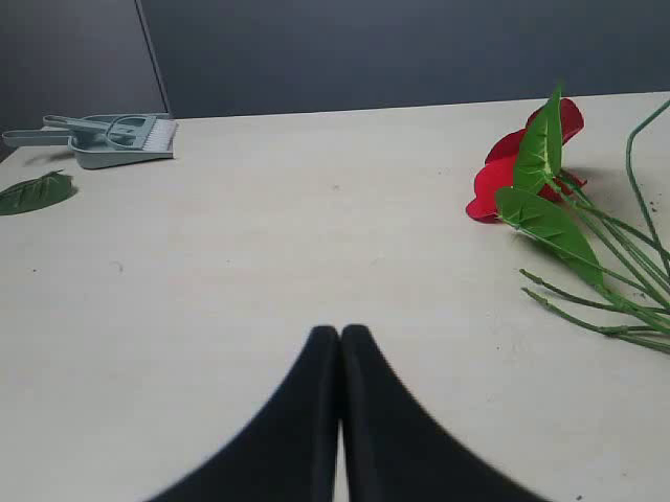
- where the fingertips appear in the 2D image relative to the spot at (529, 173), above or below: Below
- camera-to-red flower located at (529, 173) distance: 39.1 cm
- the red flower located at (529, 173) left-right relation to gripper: Right
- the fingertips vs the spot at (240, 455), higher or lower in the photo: Higher
